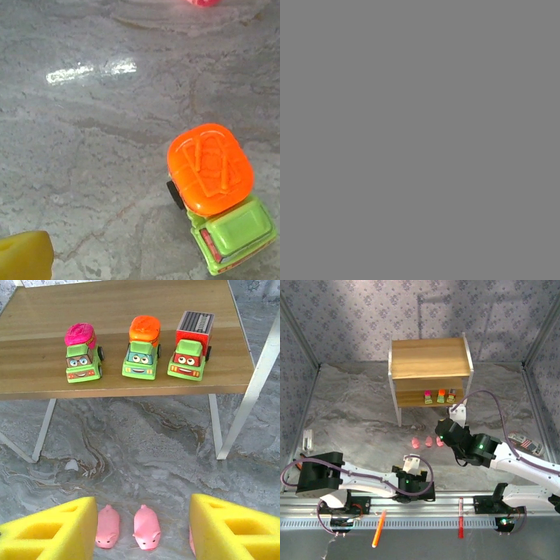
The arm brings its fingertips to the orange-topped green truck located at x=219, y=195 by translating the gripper 1.0cm right, 0.8cm up and 1.3cm forward.
